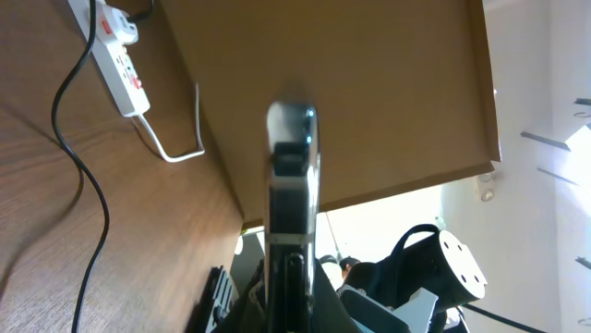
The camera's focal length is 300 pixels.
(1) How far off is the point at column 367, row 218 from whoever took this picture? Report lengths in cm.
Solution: 274.4 cm
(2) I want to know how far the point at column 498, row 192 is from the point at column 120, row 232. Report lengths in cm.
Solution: 301.0 cm
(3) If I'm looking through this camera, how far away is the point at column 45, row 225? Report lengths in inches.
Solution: 11.3 in
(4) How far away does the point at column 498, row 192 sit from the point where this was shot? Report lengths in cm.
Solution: 262.2 cm
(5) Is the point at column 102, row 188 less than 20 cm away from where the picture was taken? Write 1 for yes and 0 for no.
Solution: 0
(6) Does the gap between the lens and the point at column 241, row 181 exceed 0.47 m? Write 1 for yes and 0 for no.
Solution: 1
